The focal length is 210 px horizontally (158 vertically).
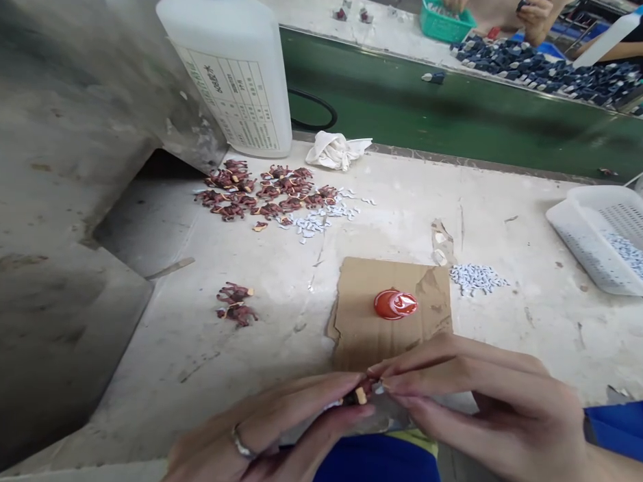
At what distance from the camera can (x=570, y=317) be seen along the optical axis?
210 millimetres

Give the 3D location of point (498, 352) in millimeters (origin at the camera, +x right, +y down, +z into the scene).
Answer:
(109, 91, 112)

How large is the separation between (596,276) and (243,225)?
471 millimetres

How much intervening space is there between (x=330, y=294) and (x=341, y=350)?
0.07 m

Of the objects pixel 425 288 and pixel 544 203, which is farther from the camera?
pixel 544 203

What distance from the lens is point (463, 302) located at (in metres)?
0.22

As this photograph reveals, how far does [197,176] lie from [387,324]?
0.30m

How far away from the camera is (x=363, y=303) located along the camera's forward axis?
213 mm

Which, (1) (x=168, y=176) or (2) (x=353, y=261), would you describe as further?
(1) (x=168, y=176)

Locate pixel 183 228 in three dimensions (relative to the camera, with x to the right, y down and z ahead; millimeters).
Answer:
(-137, -17, 248)

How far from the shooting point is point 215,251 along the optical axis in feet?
0.79

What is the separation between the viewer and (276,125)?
0.24m

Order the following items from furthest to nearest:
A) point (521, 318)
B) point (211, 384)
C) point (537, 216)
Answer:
point (537, 216) > point (521, 318) > point (211, 384)

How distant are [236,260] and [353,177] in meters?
0.20

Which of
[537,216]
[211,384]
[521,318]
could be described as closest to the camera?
[211,384]

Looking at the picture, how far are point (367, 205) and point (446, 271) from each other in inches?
5.75

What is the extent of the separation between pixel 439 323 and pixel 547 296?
0.17 meters

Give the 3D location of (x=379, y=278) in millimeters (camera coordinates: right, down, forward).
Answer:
(65, 55, 228)

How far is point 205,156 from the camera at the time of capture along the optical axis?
0.830 feet

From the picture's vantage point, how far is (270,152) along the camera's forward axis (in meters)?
0.28

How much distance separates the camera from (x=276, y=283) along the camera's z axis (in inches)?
8.90

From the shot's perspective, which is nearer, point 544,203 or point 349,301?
point 349,301

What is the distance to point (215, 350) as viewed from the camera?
199 millimetres
